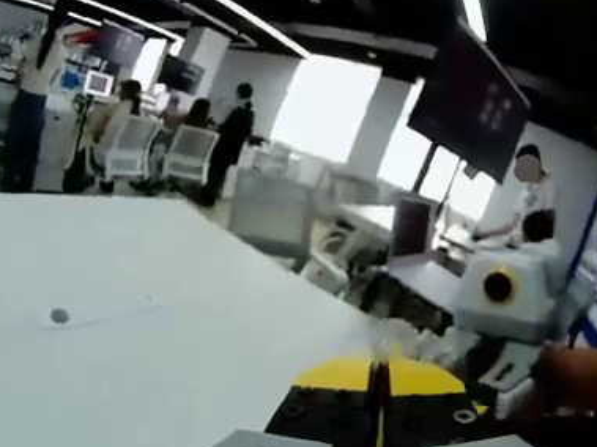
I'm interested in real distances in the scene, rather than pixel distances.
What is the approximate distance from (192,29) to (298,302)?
19.936ft

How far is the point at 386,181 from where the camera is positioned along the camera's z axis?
14.871 feet

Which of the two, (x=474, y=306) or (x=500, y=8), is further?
(x=500, y=8)

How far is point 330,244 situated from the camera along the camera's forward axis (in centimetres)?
243.4

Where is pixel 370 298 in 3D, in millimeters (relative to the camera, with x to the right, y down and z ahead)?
(231, 249, 1060)

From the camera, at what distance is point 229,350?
0.58 m

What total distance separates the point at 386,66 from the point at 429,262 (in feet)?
14.20

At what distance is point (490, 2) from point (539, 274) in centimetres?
290.8

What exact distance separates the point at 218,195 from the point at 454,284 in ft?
10.44

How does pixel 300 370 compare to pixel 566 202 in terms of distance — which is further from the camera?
pixel 566 202

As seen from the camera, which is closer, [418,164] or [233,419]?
[233,419]

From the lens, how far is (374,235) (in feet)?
7.19

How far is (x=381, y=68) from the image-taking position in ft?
15.15

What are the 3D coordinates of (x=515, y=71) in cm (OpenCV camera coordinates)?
(224.0, -163.1, 270.8)

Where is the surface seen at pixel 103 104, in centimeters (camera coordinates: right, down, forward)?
(-194.4, -103.8, 264.3)

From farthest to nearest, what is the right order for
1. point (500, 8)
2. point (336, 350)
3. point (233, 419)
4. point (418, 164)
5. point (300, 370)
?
point (418, 164) → point (500, 8) → point (336, 350) → point (300, 370) → point (233, 419)

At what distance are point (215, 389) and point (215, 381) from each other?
0.02m

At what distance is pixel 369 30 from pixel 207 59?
10.325ft

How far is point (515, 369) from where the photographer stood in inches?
7.59

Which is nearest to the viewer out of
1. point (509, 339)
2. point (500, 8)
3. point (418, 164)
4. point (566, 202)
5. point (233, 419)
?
point (509, 339)

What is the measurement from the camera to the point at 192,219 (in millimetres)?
1143

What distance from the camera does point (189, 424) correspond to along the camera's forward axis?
39.1 cm

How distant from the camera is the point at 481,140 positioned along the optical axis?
899 millimetres
